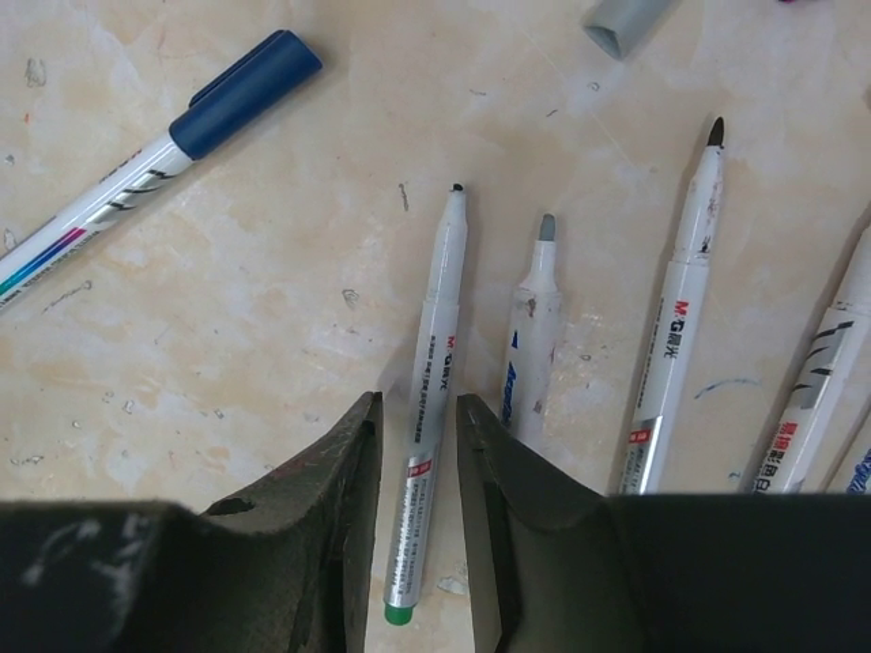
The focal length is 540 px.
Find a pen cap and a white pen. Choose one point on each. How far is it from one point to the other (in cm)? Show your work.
Pen cap: pixel (282, 61), depth ≈ 12.8 cm
White pen: pixel (685, 285), depth ≈ 13.5 cm
Gap across the image ≈ 11.4 cm
Depth gap = 13.5 − 12.8 = 0.7 cm
Distance = √(gap across the image² + depth gap²) = √(11.4² + 0.7²) = 11.4 cm
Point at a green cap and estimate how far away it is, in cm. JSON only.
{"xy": [398, 615], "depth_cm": 16.1}
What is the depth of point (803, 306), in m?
0.14
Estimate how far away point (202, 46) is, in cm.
13.9
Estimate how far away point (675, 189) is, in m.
0.14
